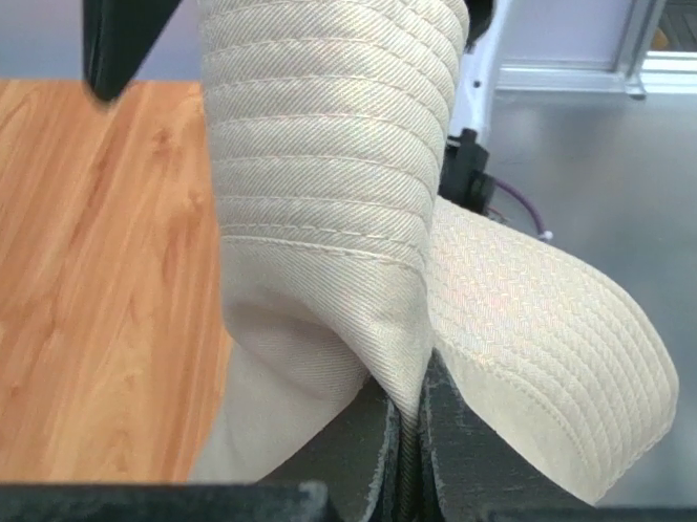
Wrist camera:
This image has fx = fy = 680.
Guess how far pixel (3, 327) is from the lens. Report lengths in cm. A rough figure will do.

about 61 centimetres

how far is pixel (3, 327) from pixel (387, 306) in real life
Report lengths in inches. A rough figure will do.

about 23 inches

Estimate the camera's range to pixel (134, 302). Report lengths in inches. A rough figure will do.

about 25 inches

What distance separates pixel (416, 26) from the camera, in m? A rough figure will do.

about 0.11 metres

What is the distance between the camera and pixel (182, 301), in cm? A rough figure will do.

about 62 centimetres

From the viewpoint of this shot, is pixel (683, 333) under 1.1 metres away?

yes

